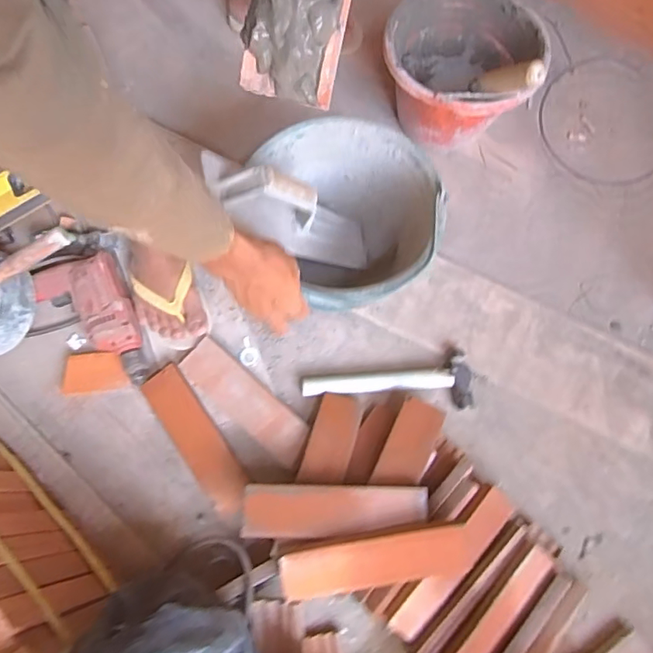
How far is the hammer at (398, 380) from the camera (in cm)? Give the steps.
Opposite edges: (302, 378), (472, 392)
Actual span across the view ~ 25.7 cm
Span in the image = sqrt((472 - 302)**2 + (392 - 378)**2) = 171 px
Focal length ~ 500 px
Depth = focal length * actual span / span in the image = 500 * 25.7 / 171 = 75.1 cm
